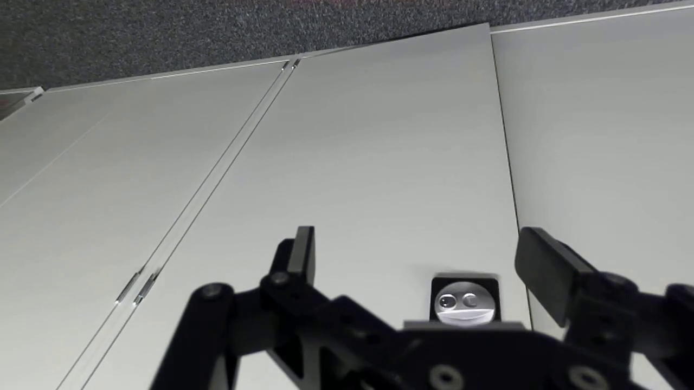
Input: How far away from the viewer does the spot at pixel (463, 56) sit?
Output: About 1.015 m
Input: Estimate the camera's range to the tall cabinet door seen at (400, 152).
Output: About 0.772 m
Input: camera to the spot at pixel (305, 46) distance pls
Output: About 1.352 m
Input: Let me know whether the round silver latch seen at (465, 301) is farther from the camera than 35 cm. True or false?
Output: True
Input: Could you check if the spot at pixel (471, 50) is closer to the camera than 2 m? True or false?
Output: True
